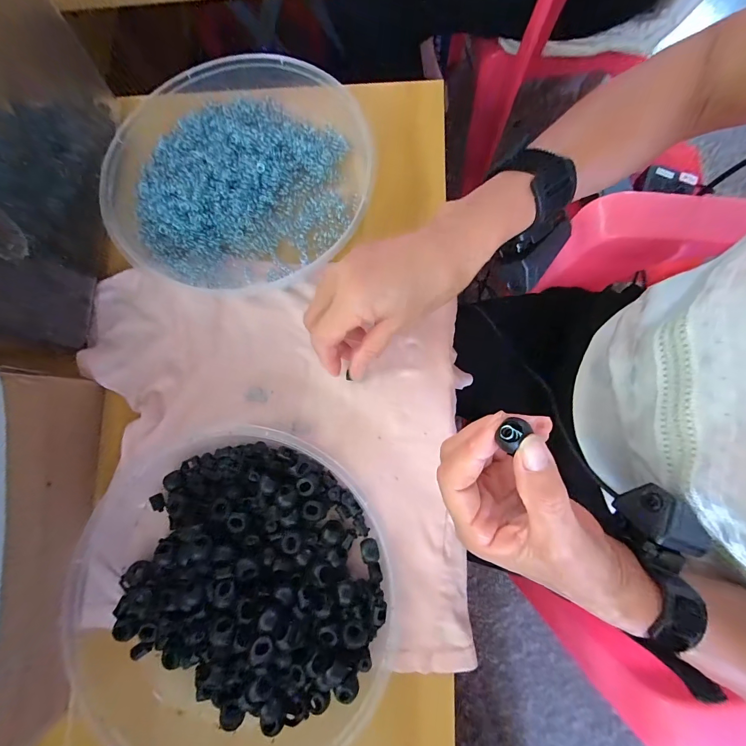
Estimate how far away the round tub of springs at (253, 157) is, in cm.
31.7
